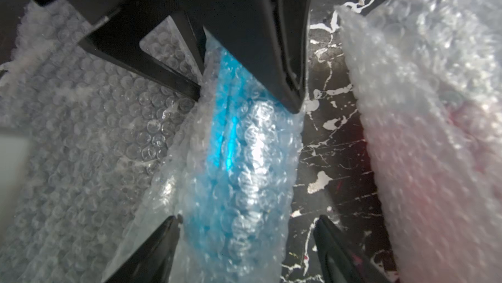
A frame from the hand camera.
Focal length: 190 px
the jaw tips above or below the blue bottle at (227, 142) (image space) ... below
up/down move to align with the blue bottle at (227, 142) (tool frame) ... up by 0.04 meters
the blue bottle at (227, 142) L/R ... left
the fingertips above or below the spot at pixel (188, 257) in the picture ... above
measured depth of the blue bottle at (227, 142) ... 0.09 meters
